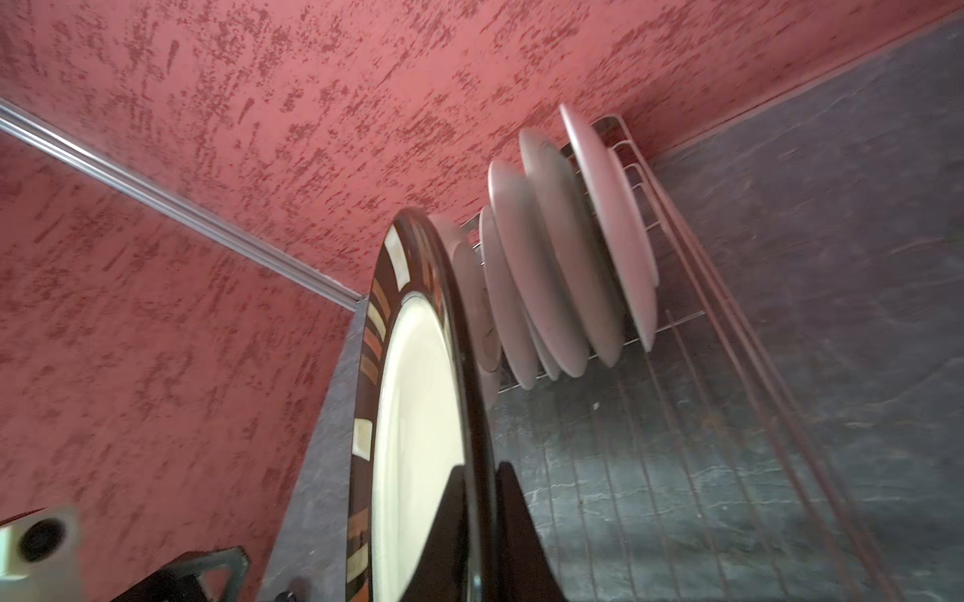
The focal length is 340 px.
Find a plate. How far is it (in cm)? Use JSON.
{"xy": [523, 237], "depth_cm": 23.3}
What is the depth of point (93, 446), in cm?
55.5
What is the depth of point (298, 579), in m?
0.56
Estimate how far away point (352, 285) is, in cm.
90.6
